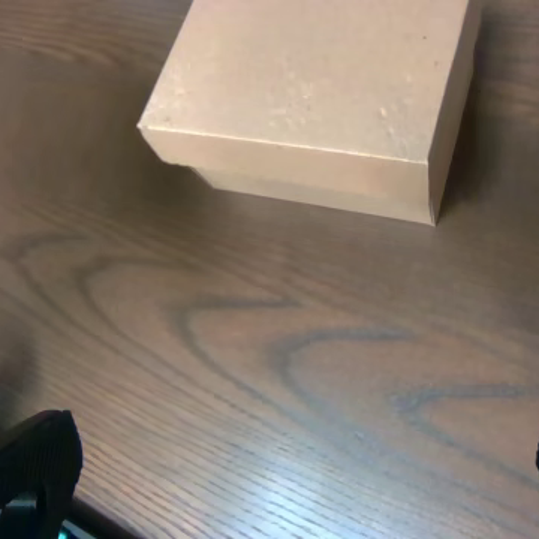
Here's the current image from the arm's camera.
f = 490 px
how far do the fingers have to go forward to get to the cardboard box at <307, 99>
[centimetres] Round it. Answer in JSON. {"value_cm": 24}
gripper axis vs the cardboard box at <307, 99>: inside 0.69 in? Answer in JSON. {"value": false}
